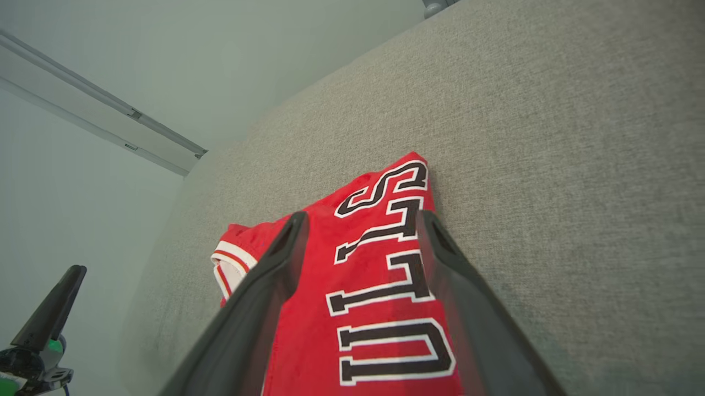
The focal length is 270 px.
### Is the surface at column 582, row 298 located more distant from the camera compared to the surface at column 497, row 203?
no

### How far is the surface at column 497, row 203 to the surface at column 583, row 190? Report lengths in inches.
1.6

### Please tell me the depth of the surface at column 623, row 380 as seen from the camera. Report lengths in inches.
3.9

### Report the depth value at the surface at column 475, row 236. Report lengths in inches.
6.1

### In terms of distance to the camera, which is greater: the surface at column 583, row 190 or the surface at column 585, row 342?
surface at column 583, row 190

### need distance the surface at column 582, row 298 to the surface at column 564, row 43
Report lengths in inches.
6.3

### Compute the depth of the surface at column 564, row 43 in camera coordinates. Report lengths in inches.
6.8

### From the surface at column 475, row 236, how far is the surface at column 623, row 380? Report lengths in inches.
3.3

